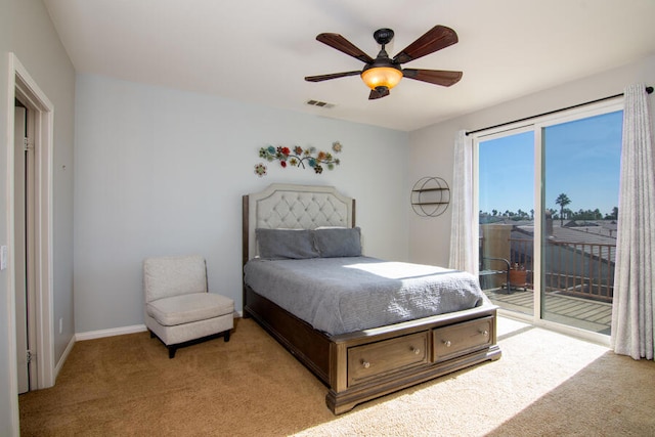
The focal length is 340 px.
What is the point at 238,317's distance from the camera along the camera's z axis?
4105 mm

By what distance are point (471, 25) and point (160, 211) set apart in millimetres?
3475

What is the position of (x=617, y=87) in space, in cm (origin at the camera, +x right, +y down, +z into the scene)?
(277, -125, 320)

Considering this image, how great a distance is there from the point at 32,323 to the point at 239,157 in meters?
2.59

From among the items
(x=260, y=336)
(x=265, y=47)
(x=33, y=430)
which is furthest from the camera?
(x=260, y=336)

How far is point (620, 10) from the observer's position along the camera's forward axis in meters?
2.35

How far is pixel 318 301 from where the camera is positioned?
7.86ft

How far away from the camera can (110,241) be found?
3.47m

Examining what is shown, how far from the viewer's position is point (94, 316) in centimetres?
341

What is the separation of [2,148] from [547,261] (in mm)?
4703

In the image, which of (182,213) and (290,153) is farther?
(290,153)

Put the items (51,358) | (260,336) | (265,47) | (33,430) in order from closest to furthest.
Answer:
(33,430)
(51,358)
(265,47)
(260,336)

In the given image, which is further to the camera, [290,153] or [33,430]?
[290,153]

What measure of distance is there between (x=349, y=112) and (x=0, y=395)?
426 cm

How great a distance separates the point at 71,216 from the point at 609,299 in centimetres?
534

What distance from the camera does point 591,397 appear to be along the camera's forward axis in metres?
2.31

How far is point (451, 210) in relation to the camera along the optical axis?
480cm

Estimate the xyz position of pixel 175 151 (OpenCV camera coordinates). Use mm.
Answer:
(-1730, -757, 3814)

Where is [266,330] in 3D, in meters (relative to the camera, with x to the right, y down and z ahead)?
(-0.62, 1.14, 3.44)

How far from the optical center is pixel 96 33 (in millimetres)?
2689

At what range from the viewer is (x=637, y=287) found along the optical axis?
2.94 m

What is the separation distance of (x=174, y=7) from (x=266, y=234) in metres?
2.33

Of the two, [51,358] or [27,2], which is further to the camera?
[51,358]
